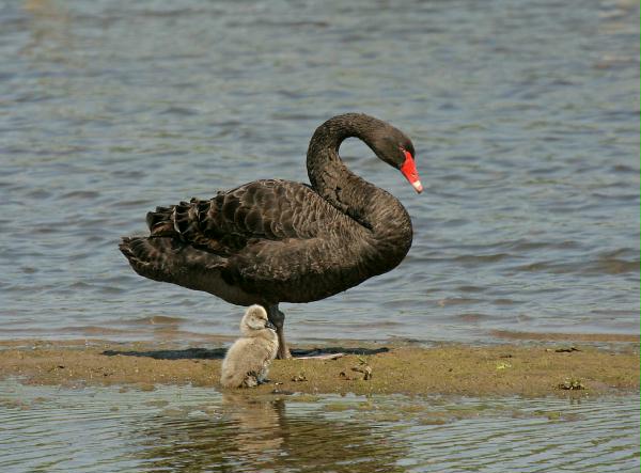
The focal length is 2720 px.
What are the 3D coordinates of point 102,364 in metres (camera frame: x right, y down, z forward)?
(-1.31, 0.77, 16.30)

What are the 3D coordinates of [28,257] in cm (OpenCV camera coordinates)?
(-245, 18, 2277)

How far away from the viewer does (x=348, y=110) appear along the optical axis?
111 feet

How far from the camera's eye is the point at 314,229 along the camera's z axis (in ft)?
54.0

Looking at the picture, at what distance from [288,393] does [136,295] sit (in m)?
6.20

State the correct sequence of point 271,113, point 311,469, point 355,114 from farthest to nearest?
point 271,113 > point 355,114 > point 311,469

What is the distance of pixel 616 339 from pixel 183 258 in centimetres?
286

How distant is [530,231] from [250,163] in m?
6.42

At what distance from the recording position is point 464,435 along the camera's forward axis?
12.9m

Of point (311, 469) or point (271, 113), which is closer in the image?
point (311, 469)

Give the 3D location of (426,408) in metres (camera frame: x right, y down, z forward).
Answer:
(0.55, 0.89, 13.98)

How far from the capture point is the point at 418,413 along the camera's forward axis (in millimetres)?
13758

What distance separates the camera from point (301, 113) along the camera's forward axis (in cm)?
3406

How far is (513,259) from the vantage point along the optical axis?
2209cm

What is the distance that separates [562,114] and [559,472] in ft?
68.4

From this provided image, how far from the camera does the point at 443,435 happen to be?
1291 cm

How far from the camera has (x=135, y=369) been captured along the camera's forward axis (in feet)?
52.7

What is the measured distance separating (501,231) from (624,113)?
8.82 meters

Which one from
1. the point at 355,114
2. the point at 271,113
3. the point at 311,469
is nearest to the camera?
the point at 311,469

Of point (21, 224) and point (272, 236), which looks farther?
point (21, 224)

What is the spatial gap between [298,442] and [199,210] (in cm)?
436

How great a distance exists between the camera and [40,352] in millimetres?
17016

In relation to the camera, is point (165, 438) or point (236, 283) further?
point (236, 283)
